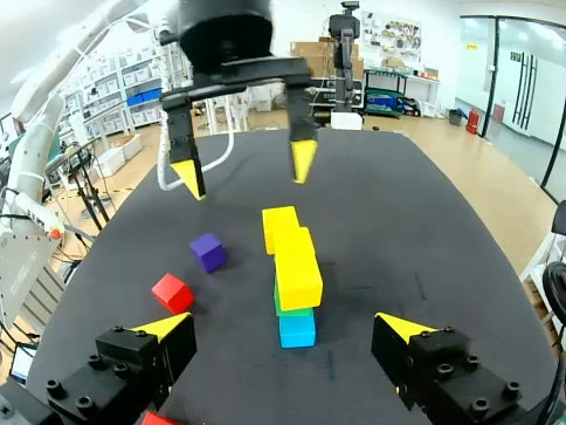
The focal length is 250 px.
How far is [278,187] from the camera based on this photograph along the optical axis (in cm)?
43.0

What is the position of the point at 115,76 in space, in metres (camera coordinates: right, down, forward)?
(-3.084, -2.555, 3.254)

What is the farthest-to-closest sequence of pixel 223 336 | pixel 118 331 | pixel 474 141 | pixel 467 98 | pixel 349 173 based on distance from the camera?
pixel 467 98 → pixel 474 141 → pixel 349 173 → pixel 223 336 → pixel 118 331

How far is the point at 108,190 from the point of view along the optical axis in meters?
2.105

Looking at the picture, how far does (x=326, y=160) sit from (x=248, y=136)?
0.255 m

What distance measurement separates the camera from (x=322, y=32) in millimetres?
3052

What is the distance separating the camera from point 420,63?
325.0 centimetres

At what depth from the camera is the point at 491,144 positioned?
107.97 inches

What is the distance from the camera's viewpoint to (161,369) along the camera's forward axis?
0.215ft

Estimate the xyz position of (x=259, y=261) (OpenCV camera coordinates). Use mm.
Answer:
(-29, 59, 296)

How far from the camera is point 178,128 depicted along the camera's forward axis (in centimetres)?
19.4

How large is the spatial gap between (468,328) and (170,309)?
326 millimetres

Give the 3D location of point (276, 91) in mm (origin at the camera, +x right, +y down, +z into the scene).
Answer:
(-117, -1932, 3630)

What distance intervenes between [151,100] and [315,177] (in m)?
4.360

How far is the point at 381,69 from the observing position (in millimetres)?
3366

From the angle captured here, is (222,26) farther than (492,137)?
No

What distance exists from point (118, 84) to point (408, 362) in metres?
5.124

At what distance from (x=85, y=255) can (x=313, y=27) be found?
4.070m

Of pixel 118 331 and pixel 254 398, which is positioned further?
pixel 254 398

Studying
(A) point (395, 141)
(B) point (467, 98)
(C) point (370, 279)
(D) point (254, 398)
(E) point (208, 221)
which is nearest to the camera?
(D) point (254, 398)

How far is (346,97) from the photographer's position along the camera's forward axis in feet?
7.688

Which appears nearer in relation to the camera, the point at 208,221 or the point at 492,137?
the point at 208,221

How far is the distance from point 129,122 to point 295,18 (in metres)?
3.254
